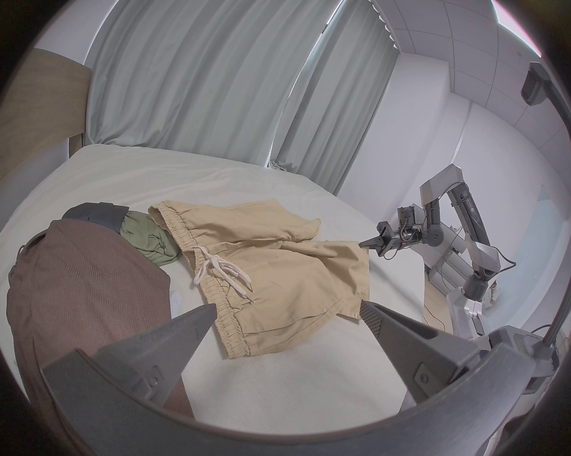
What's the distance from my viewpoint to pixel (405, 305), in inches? 14.6 inches
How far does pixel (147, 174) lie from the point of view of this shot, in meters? 0.428 meters
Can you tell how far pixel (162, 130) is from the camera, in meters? 0.714 meters
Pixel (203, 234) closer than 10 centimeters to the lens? No
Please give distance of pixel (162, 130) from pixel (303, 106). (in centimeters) 116.6 centimeters
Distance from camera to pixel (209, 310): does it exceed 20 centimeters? No
